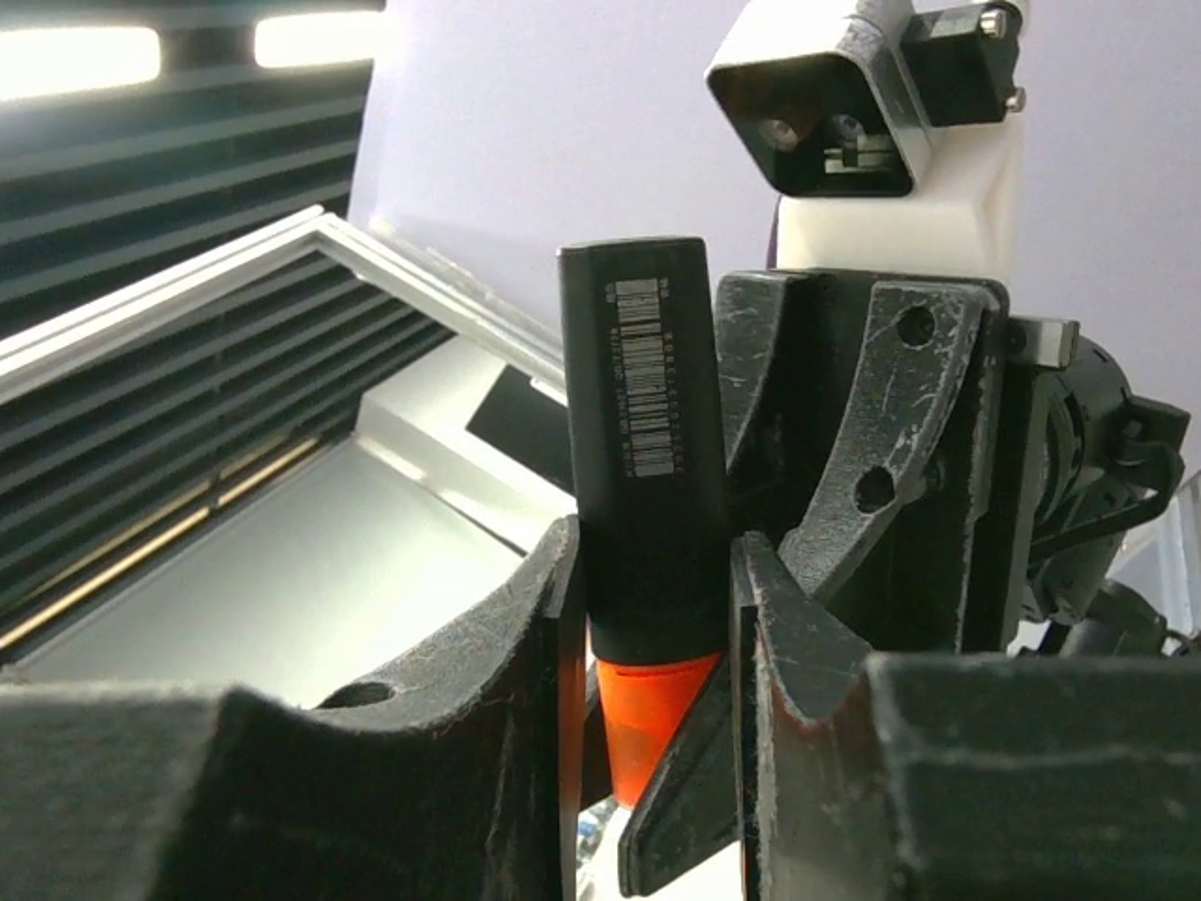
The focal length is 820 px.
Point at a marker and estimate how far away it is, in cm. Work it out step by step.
Position in the image: (637, 282)
Edges: (631, 241), (671, 739)
Apparent size = √((671 − 631)² + (739 − 241)²) = 500 px
Actual size ≈ 8.5 cm
Depth = focal length × actual size / apparent size = 820 × 8.5 / 500 = 13.9 cm
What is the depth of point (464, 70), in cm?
79.9
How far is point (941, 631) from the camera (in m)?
0.173
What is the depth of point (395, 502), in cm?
425.4
